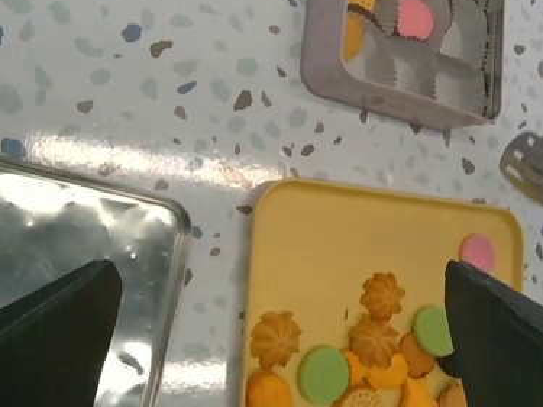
> Should someone push the pink disc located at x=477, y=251 leftward, as the camera sees it, to bring it within the gripper's reach?
Yes
> If the gripper moves left in the camera's view, relative to the pink disc is it heading toward it or away from it?
Away from it
